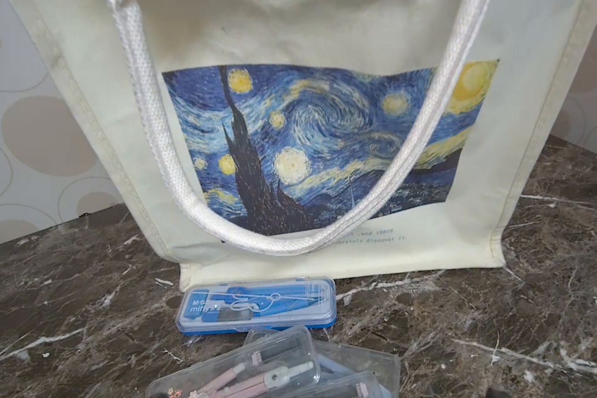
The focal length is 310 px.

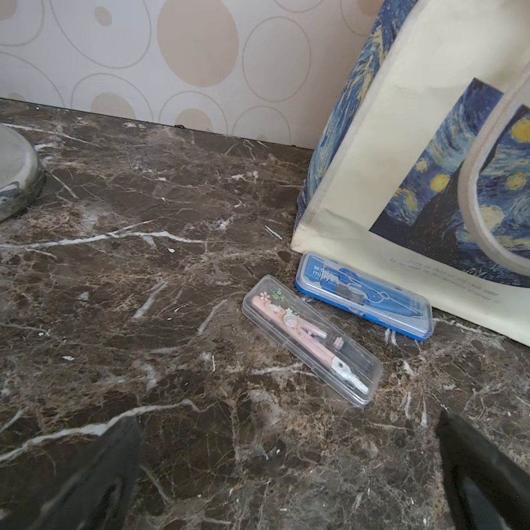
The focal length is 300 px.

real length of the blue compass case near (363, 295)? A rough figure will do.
16 cm
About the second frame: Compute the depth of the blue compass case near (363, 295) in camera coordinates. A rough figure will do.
32 cm
